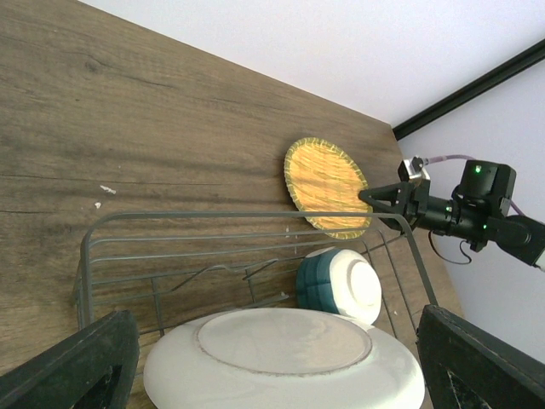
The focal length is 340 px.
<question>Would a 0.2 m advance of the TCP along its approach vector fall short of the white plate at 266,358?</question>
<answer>No</answer>
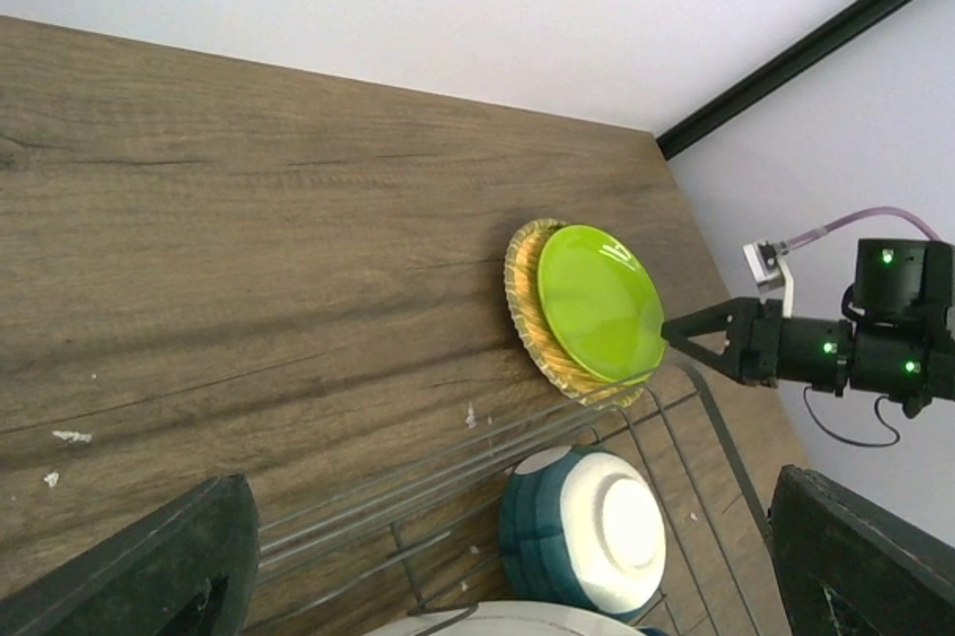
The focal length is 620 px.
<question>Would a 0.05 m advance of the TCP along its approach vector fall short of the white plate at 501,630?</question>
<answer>Yes</answer>
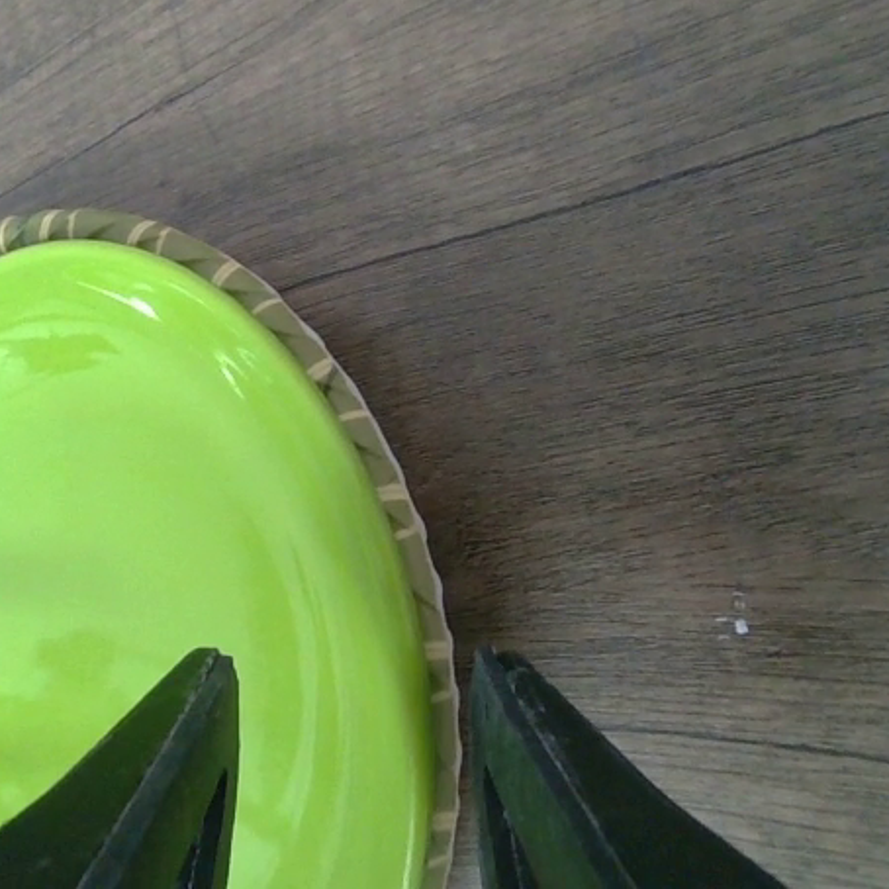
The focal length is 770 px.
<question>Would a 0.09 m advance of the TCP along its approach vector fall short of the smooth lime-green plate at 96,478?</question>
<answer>No</answer>
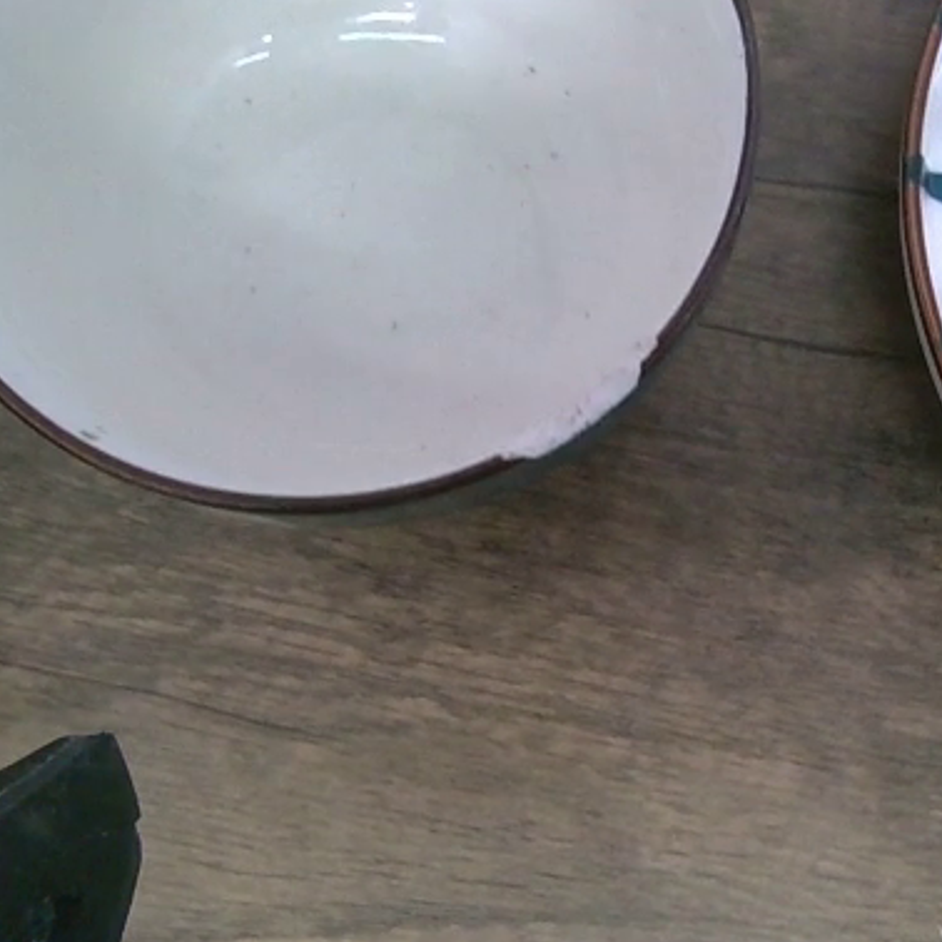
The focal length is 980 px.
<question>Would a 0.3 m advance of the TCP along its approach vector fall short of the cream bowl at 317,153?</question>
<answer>No</answer>
